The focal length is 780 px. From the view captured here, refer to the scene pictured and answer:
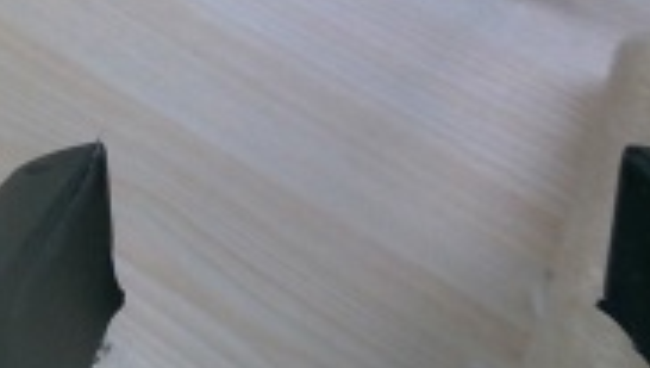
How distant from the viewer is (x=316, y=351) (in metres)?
0.20

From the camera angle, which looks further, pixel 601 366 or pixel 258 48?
pixel 258 48

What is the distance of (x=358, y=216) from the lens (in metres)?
0.20

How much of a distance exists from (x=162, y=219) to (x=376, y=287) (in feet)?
0.20

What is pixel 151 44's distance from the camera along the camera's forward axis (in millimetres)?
215

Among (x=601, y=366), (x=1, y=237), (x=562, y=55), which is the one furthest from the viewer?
(x=562, y=55)

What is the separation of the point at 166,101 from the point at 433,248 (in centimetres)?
8.3

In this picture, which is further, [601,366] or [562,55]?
[562,55]

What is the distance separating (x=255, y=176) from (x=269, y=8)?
0.05 meters

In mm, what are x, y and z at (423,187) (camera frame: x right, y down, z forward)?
(25, 1, 200)

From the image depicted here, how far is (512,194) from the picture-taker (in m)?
0.20

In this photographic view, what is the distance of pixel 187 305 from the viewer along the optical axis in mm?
212

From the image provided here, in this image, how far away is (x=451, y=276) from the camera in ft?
0.65

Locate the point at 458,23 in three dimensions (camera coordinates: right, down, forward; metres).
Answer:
(0.034, -0.041, 0.199)

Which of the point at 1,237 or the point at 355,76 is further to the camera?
the point at 355,76

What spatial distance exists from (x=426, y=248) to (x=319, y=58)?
0.06 meters

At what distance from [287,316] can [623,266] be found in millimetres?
117

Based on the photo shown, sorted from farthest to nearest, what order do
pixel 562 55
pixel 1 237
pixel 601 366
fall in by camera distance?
1. pixel 562 55
2. pixel 601 366
3. pixel 1 237

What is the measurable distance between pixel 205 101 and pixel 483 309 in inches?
3.60

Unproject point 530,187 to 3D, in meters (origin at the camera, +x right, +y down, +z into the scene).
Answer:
(0.051, 0.001, 0.195)

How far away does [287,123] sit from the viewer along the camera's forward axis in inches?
8.16

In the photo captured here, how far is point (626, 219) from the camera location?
0.326 feet

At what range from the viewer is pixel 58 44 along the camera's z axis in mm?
221
